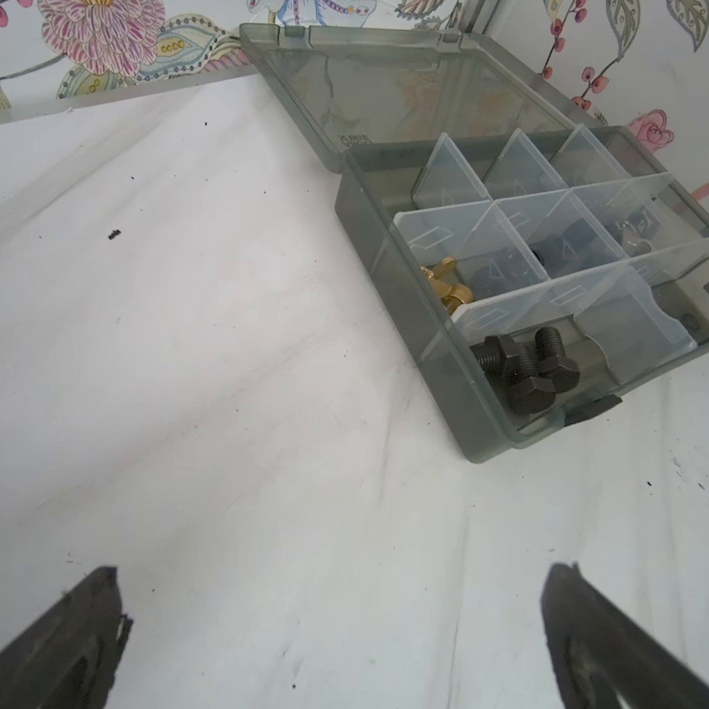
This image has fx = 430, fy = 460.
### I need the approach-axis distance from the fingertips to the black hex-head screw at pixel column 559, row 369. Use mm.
162 mm

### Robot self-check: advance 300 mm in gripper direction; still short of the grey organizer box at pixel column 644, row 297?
Nope

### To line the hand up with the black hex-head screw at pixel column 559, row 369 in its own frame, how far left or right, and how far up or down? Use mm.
135 mm right, 40 mm down

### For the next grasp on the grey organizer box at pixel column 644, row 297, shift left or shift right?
Right

